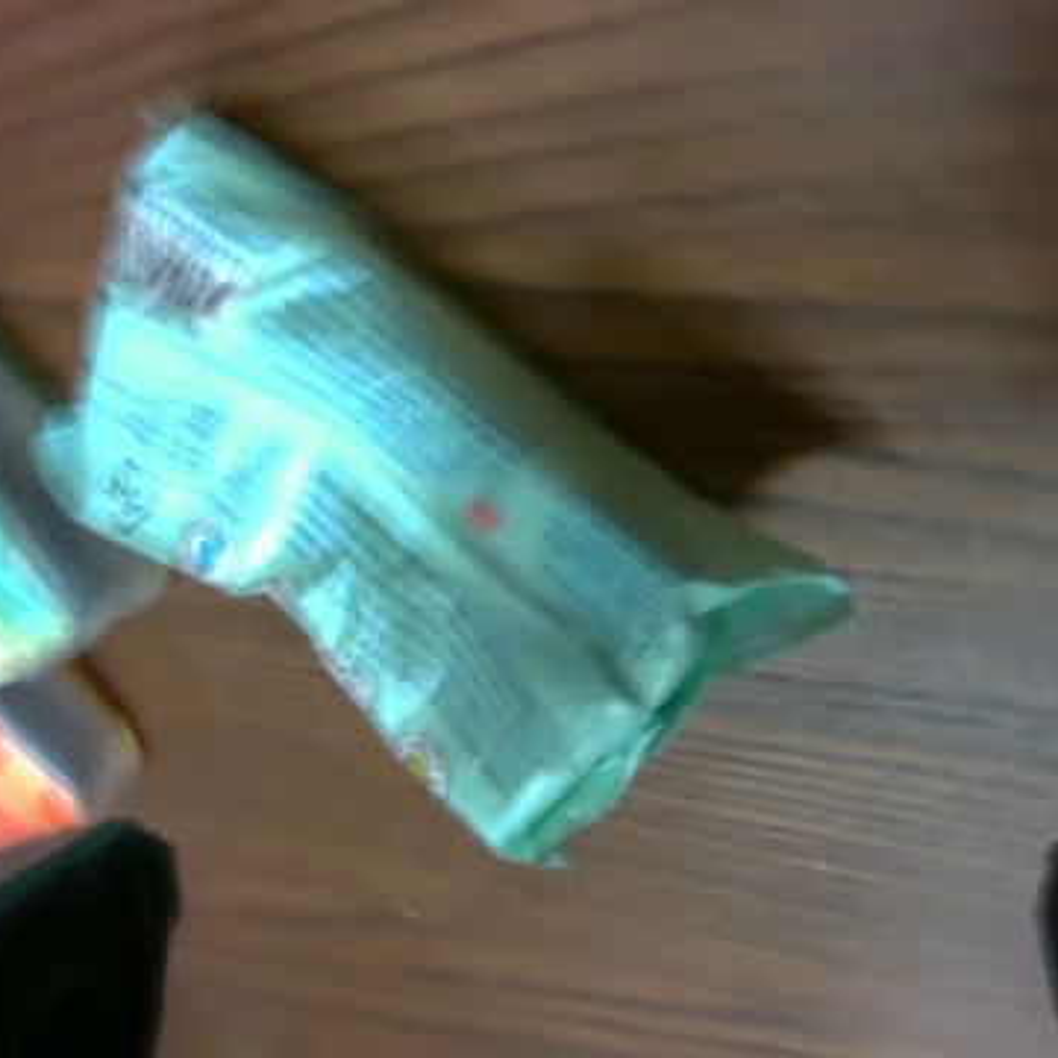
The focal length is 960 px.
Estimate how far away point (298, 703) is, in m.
0.209
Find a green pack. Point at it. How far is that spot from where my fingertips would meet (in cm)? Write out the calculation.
Where the fingertips would meet: at (627, 874), depth ~ 9.5 cm
Green pack: at (315, 442), depth ~ 14.1 cm
Forward = object depth - fingertip depth = 14.1 - 9.5 = 4.6 cm
Right of the fingertips ~ -4.6 cm
Down from the fingertips ~ -4.7 cm
Total distance = sqrt(forward**2 + right**2 + down**2) = sqrt(4.6**2 + (-4.6)**2 + (-4.7)**2) = 8.0 cm
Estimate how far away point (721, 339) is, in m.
0.136
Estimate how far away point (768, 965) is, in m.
0.197
